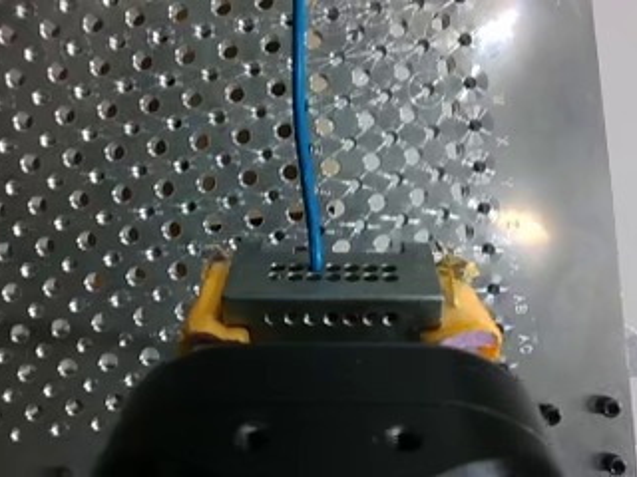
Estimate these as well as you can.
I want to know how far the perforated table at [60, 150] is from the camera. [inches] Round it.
12 in.
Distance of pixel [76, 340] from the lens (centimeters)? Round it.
30 cm.
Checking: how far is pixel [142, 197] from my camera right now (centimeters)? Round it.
30 cm.
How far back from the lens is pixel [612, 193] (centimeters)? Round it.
30 cm.
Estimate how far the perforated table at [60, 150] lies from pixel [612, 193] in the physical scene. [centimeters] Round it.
27 cm.
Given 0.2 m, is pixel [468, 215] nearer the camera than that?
No.
